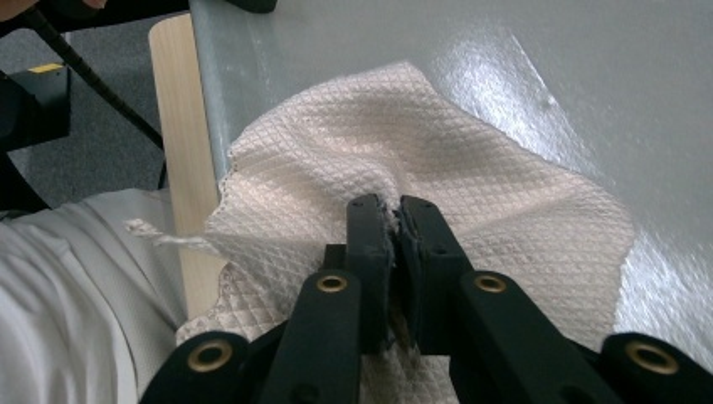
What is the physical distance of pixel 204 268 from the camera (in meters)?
0.304

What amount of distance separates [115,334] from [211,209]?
13.2cm

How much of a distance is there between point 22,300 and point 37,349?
0.140 ft

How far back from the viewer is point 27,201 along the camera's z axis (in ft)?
1.453

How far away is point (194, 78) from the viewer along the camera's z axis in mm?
398

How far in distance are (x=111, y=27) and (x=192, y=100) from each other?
1.325 meters

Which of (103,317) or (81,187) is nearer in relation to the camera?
(103,317)

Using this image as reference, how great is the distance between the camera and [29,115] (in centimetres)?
37.2

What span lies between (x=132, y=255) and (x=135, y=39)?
4.255 feet

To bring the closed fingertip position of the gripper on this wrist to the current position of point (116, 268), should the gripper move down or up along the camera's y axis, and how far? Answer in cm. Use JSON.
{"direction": "down", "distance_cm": 5.7}

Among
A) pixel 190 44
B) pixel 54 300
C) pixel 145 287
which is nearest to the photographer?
pixel 54 300

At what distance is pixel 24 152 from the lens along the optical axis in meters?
1.122

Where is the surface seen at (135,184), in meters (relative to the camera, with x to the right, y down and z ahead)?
(-0.652, -0.051, 1.075)

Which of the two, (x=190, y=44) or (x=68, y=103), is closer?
(x=190, y=44)

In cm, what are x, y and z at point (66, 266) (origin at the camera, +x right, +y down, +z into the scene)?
(-26.9, 6.1, 33.7)

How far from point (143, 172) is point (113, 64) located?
480 millimetres

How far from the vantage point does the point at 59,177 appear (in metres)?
1.084

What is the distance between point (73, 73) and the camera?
126.2 cm

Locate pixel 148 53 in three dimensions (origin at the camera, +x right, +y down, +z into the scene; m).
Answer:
(-0.734, -0.527, 1.287)

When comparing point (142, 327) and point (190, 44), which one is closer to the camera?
point (142, 327)

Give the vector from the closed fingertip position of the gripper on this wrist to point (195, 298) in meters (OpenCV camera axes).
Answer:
(-0.138, 0.072, 0.181)

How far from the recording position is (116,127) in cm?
115.8

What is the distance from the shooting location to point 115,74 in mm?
1249

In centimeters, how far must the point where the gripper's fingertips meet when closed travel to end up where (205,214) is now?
25.6

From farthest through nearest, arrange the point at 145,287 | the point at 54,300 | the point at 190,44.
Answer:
1. the point at 190,44
2. the point at 145,287
3. the point at 54,300

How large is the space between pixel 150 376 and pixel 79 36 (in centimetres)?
153.4

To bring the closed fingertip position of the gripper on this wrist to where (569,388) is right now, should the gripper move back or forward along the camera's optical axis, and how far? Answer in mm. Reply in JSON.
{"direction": "back", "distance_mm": 66}
